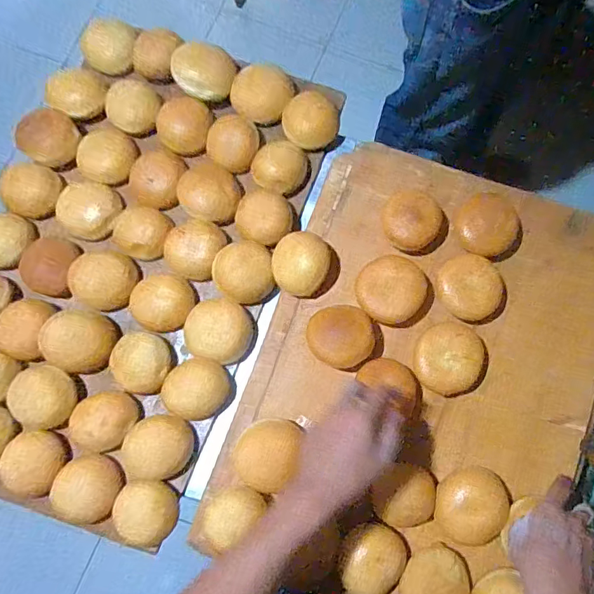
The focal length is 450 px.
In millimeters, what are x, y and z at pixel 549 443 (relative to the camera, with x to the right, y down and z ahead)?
(335, 193, 532)

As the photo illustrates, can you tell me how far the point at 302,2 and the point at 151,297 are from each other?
60.90 inches

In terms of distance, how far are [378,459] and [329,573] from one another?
0.607 feet

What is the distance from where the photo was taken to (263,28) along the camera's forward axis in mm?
1831

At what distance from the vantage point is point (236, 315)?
0.645 metres

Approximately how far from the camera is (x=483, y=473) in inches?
21.00

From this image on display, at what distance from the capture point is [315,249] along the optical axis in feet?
2.026

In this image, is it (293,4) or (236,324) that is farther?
(293,4)

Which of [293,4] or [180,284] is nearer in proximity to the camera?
[180,284]

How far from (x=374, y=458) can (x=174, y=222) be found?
0.459 metres

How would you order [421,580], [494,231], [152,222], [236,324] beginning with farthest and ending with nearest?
[152,222], [236,324], [494,231], [421,580]

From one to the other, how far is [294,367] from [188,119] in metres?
0.412

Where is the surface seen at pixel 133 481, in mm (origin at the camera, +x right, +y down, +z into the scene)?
(-209, 245, 617)

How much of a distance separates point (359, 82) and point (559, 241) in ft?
4.708

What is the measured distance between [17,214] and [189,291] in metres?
0.254

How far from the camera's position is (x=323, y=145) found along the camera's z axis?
73.1cm

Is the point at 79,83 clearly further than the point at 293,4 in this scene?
No

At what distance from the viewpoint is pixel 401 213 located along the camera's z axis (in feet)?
1.998

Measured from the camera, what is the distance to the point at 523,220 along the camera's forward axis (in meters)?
0.634

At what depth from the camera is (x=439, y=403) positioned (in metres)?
0.571

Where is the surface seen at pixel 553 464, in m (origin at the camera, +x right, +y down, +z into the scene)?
(0.335, 0.218, 0.521)

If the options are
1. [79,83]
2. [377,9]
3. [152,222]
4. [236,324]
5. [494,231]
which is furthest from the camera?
[377,9]

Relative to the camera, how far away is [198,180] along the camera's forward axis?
720 millimetres
